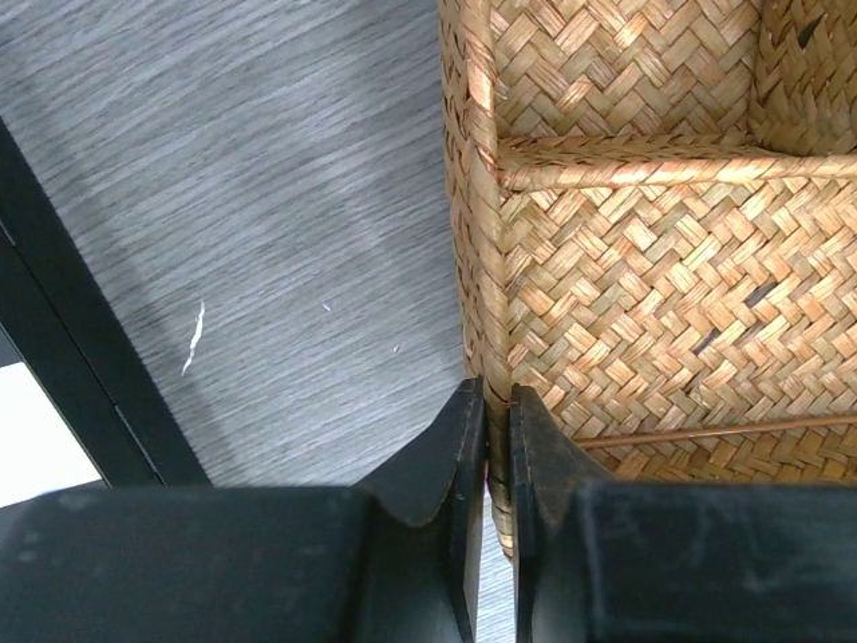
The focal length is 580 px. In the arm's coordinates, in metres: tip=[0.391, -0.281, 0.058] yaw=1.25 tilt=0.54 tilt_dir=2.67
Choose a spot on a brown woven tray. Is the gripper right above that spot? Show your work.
Brown woven tray: pixel (758, 117)
Spot straight below the gripper: (483, 341)
Error right in the image ~ 0.075 m
Error up in the image ~ 0.068 m
Image right, in the arm's axes = (cos(yaw), sin(yaw)) = (cos(1.25), sin(1.25)) = (0.315, 0.949)
Image up, in the arm's axes = (-sin(yaw), cos(yaw)) = (-0.949, 0.315)
Move = error right * image right + error up * image up = 0.075 * (0.315, 0.949) + 0.068 * (-0.949, 0.315) = (-0.041, 0.093) m
New position = tip + move = (0.391, -0.281) + (-0.041, 0.093) = (0.350, -0.188) m
Distance to move = sqrt((-0.041)**2 + 0.093**2) = 0.102 m
Lined up (within 0.02 m)? 0.102 >= 0.02, so no
